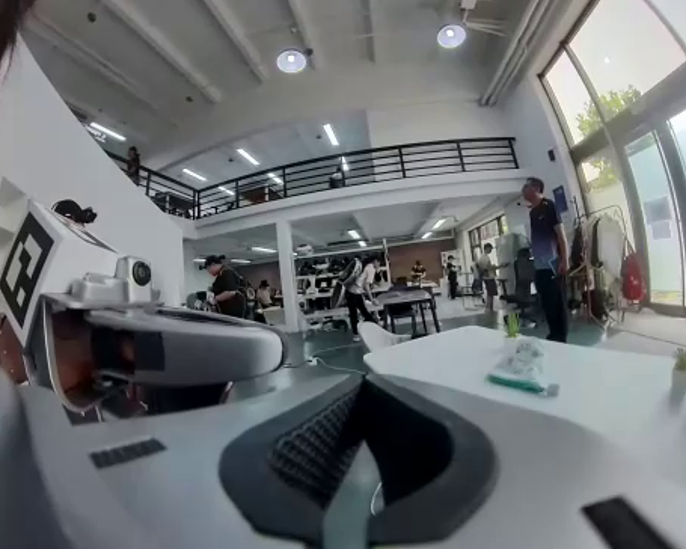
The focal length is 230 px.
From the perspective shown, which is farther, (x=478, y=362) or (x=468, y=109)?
(x=468, y=109)

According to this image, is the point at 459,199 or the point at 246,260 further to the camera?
the point at 246,260

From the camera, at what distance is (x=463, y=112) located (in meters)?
3.883

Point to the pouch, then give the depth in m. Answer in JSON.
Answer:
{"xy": [523, 364], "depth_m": 0.460}

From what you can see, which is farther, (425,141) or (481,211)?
(481,211)

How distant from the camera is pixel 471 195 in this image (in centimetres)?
380.3

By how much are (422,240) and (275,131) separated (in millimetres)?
4515

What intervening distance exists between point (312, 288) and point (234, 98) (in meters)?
4.800

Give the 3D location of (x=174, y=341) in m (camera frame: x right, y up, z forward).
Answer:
(-0.080, -0.032, 0.093)

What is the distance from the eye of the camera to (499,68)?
2.698 metres

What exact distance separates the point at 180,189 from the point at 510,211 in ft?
26.237

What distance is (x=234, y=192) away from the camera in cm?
501.0

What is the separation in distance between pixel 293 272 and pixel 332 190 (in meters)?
1.779

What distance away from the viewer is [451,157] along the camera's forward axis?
395.4 centimetres

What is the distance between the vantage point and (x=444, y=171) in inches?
157.69

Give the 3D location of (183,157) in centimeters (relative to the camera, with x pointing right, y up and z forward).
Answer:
(-401.6, 280.9, 464.1)

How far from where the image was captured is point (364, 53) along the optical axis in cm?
351.3

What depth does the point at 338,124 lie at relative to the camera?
15.132 feet
